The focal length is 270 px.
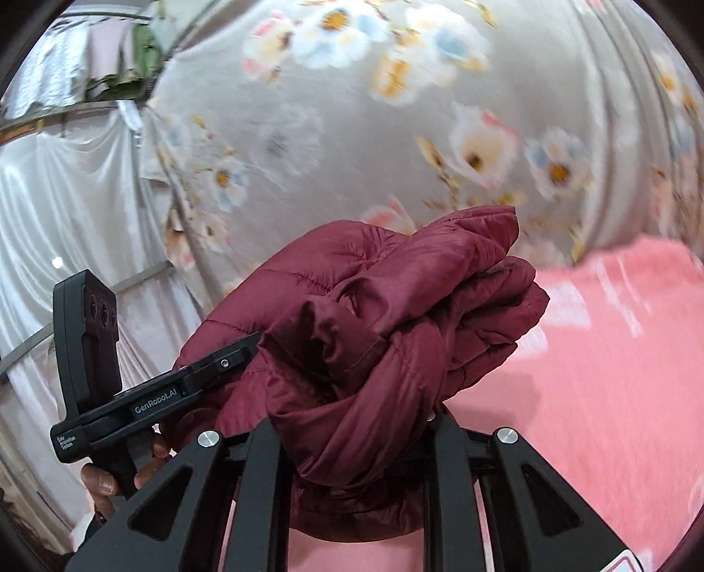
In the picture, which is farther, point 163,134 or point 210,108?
point 163,134

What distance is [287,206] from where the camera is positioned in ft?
2.18

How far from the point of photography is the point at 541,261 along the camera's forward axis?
1.861 ft

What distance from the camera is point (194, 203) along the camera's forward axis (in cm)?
75.8

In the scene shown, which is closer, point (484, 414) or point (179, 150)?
point (484, 414)

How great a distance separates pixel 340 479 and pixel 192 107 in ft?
3.05

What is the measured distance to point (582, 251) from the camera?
0.49 meters

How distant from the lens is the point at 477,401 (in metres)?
0.36

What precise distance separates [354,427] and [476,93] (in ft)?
2.05

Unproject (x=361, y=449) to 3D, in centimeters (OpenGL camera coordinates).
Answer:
(0.2, -4.5, -7.0)

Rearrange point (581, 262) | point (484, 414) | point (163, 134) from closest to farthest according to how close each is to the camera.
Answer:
point (484, 414) → point (581, 262) → point (163, 134)

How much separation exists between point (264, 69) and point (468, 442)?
2.522 ft

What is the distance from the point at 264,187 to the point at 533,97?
2.272ft

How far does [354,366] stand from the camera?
0.08 m

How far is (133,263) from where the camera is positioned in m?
0.69

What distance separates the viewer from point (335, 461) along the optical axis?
7.0cm

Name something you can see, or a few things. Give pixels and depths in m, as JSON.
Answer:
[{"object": "jacket", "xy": [396, 317], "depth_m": 0.090}, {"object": "grey floral curtain", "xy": [396, 132], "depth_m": 0.504}]

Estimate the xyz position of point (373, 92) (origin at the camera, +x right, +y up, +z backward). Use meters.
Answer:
(0.043, 0.434, -0.465)
